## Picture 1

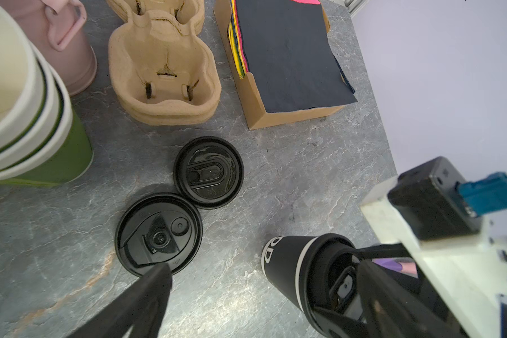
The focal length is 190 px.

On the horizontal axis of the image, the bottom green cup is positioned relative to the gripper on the left.
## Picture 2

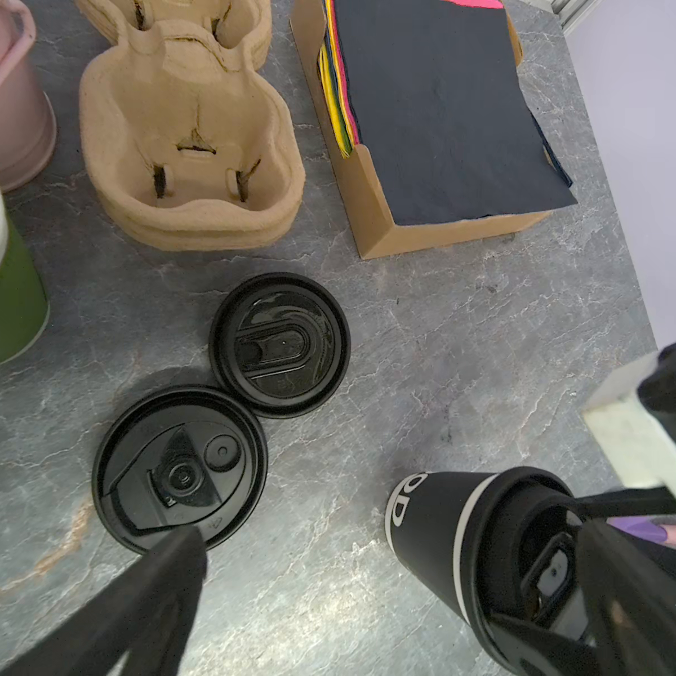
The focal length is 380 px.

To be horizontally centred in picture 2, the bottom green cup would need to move right.
